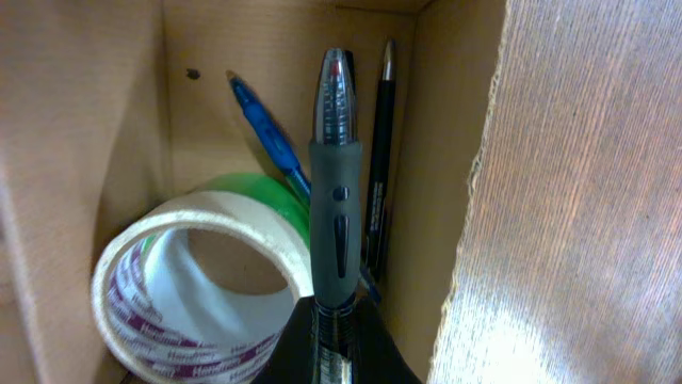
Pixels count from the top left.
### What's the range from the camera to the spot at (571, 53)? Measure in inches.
around 7.2in

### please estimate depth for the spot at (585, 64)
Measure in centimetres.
around 18.4cm

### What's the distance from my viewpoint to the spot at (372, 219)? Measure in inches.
around 8.1in

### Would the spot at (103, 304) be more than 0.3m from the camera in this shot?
no

